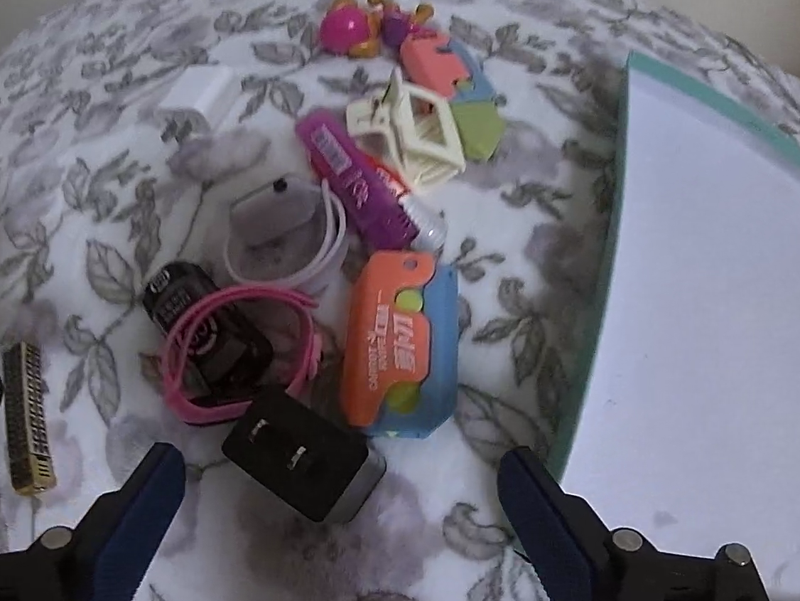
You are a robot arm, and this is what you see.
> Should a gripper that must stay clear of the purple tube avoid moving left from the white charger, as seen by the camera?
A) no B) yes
A
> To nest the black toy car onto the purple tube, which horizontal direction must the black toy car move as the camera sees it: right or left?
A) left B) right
B
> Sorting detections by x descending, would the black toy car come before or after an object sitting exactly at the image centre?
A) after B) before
A
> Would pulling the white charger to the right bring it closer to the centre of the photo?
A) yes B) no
A
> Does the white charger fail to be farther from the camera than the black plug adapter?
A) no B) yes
A
